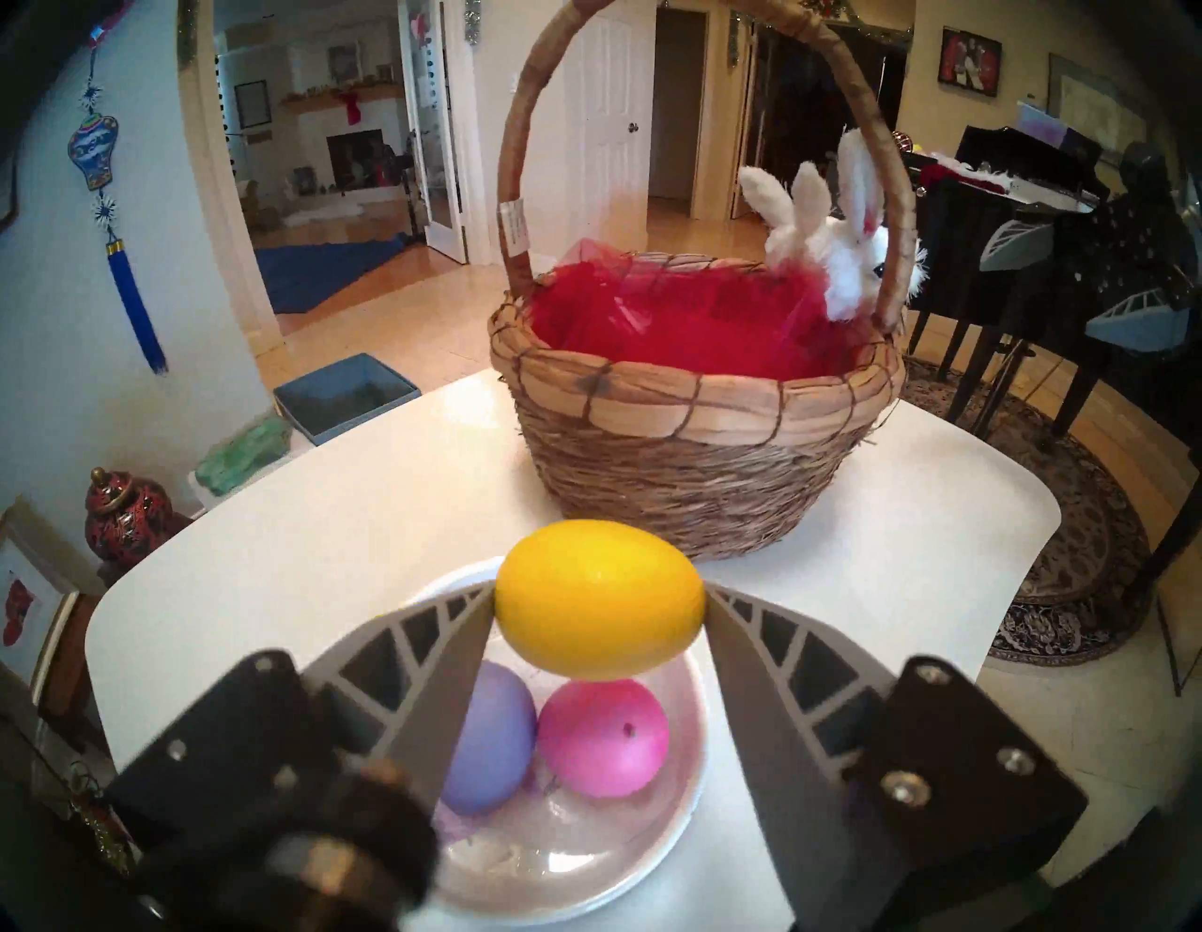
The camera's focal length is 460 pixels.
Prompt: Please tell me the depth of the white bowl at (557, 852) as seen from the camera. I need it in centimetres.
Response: 15.1

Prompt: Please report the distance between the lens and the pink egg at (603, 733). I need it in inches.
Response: 5.5

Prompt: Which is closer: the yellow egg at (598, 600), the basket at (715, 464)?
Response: yellow egg

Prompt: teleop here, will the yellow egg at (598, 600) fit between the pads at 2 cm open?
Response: no

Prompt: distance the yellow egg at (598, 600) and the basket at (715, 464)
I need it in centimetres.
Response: 12.1

